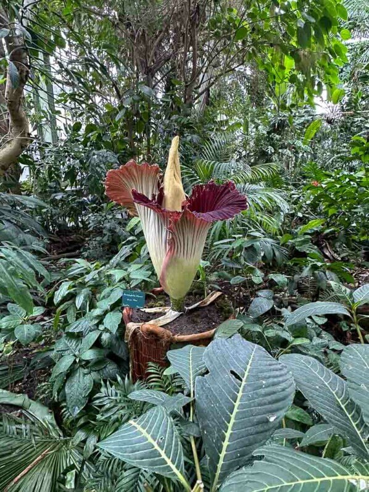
longest extent of the woven basket planter ... 0.67 m
the woven basket planter z-depth ... 2.59 m
